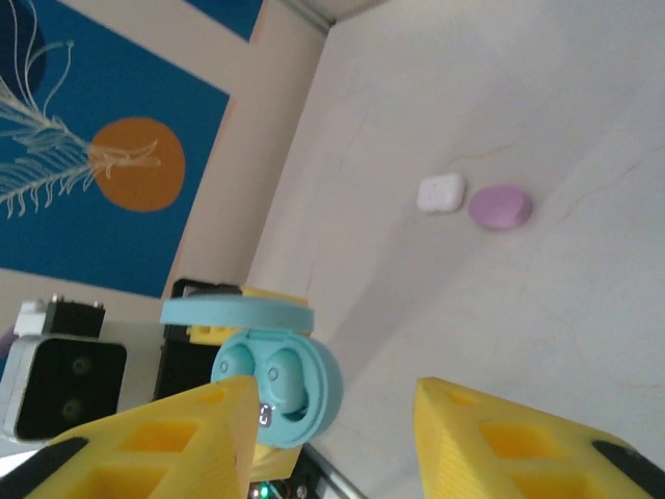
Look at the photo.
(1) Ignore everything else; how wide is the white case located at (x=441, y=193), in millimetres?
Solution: Just about 54 millimetres.
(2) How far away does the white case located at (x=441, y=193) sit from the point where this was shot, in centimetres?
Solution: 47.1 centimetres.
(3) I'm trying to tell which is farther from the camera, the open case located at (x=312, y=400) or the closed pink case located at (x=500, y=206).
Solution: The closed pink case.
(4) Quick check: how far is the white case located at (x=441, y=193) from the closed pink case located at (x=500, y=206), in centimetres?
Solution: They're about 8.1 centimetres apart.
